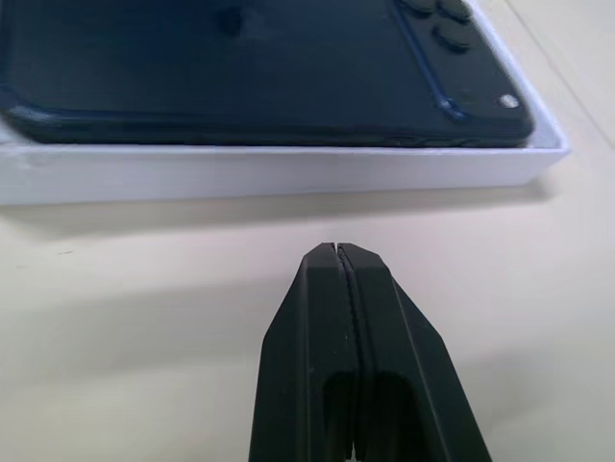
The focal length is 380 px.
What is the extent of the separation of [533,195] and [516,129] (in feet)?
0.134

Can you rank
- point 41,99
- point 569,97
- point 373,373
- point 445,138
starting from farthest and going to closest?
point 569,97 > point 445,138 > point 41,99 > point 373,373

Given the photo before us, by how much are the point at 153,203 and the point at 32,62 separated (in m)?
0.044

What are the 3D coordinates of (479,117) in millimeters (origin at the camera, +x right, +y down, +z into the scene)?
(62, -39, 131)

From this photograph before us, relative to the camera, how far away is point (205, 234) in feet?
0.363

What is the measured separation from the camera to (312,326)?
6.3 centimetres

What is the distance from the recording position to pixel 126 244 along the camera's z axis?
10.4cm

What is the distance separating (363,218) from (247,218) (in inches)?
1.54

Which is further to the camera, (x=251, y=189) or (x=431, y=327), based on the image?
(x=251, y=189)

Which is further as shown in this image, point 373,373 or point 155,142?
point 155,142

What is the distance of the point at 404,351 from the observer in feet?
0.199

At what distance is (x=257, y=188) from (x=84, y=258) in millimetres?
51

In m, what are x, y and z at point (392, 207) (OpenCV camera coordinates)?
(0.032, -0.008, 0.134)

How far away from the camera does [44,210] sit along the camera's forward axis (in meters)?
0.102

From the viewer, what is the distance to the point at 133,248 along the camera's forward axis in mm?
104

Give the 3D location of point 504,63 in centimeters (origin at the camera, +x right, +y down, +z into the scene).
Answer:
(8.6, -7.1, 16.0)

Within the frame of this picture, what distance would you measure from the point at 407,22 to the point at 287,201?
8.9cm

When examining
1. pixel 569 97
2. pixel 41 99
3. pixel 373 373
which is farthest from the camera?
pixel 569 97

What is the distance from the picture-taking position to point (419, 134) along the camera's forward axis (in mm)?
121

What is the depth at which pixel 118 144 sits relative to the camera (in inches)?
3.62

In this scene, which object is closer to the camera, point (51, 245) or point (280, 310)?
point (280, 310)

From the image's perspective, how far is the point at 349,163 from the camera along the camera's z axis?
0.115 metres

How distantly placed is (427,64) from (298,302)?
111 millimetres
